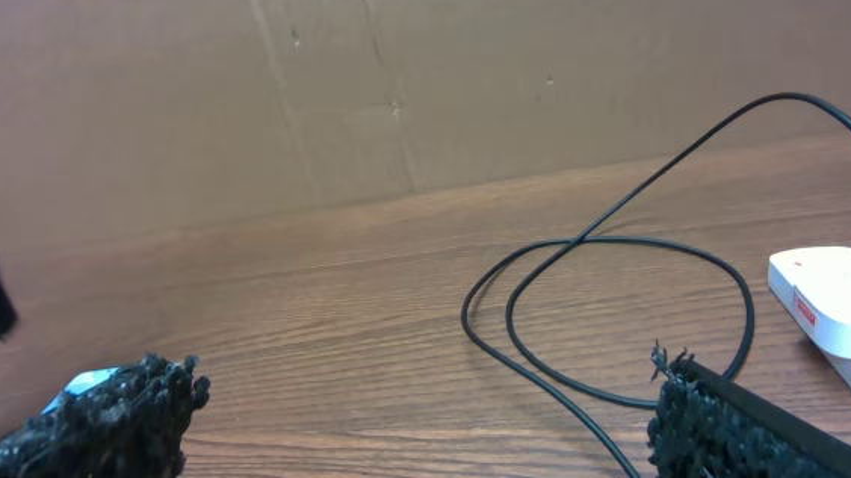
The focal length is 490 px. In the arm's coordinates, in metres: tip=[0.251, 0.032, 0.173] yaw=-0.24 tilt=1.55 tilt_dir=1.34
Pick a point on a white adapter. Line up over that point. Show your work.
White adapter: at (850, 306)
Going straight down, the gripper lands: below the picture
Gap right in the picture ≈ 0.209 m
Gap up in the picture ≈ 0.153 m
Picture right, in the arm's axes = (cos(yaw), sin(yaw)) = (cos(-0.24), sin(-0.24)) = (0.971, -0.238)
Picture up, in the arm's axes = (-sin(yaw), cos(yaw)) = (0.238, 0.971)
Move = gap right × picture right + gap up × picture up = 0.209 × (0.971, -0.238) + 0.153 × (0.238, 0.971) = (0.239, 0.099) m
Goal = tip + move = (0.251, 0.032) + (0.239, 0.099) = (0.490, 0.131) m
Distance to move = √(0.239² + 0.099²) = 0.259 m
Lined up to begin with (within 0.02 m)? 0.259 ≥ 0.02, so no
